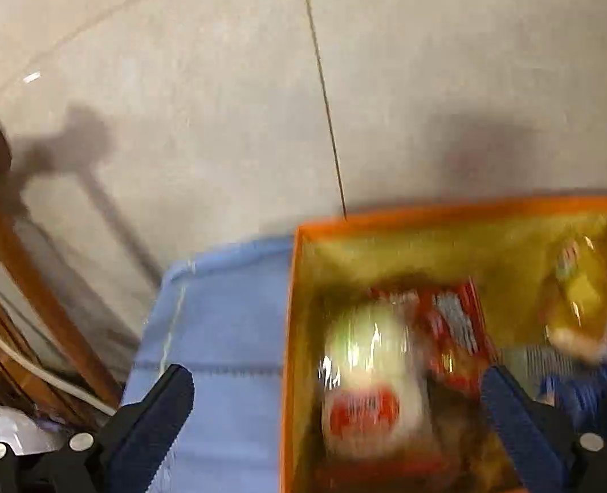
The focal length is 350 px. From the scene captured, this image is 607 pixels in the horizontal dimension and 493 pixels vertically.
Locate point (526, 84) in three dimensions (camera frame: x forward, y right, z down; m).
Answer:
(0.221, 0.177, -0.137)

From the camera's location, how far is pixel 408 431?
213 millimetres

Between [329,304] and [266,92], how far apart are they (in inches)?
7.42

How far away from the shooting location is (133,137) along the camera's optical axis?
305 millimetres

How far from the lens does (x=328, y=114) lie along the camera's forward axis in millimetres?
276

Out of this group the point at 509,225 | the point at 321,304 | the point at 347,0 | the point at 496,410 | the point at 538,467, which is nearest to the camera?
the point at 538,467

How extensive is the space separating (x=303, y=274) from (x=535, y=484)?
0.742ft

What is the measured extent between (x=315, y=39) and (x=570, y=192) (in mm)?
289

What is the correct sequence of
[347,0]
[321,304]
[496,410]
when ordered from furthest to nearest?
1. [321,304]
2. [347,0]
3. [496,410]

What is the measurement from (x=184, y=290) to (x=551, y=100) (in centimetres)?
41.0

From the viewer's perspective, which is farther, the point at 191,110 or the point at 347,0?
the point at 191,110

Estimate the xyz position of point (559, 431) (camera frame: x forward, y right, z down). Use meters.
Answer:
(0.059, 0.061, 0.044)

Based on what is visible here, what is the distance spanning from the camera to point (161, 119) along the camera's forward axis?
0.952 feet

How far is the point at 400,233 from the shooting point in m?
0.260

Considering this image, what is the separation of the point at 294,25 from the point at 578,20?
0.734 feet

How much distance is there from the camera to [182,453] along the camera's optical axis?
0.251 metres

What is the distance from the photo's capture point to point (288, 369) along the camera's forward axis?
0.724 ft

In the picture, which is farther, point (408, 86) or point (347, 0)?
point (408, 86)

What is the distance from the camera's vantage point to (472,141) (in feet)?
0.889

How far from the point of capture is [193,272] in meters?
0.388

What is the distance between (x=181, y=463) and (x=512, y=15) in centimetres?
44.5

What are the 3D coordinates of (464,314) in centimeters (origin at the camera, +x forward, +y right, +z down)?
(27.1, 13.5, 5.6)
